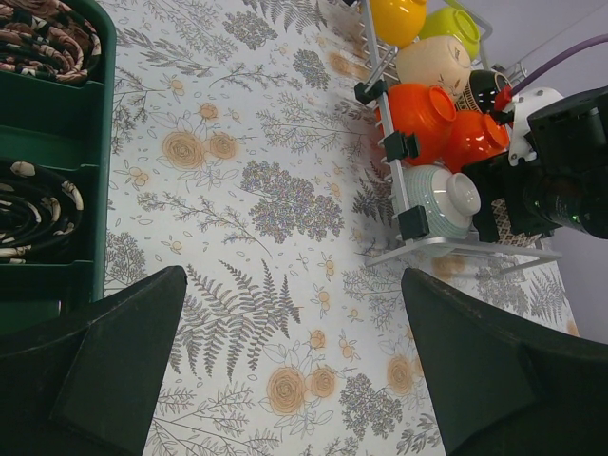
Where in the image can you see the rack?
(456, 249)

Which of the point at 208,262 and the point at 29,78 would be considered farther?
the point at 208,262

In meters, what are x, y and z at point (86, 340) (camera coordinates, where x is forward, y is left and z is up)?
(0.081, 0.046, -0.024)

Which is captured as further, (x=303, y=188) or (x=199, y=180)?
(x=303, y=188)

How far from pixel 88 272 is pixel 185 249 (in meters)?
0.112

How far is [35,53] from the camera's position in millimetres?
256

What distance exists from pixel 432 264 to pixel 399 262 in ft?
0.215

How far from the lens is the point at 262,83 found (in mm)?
426

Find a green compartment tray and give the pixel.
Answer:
(47, 133)

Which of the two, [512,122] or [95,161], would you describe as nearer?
[95,161]

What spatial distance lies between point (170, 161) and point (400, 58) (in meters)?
0.357

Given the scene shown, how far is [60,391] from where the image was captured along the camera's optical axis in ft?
0.238

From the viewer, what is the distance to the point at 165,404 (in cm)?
27.4

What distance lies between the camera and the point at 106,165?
21.9 cm

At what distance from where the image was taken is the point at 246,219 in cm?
36.0

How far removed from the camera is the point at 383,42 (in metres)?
0.520

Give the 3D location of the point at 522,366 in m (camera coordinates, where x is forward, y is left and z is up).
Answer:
(0.072, -0.044, -0.026)

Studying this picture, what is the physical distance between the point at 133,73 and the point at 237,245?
18.6cm

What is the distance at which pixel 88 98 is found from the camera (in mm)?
249
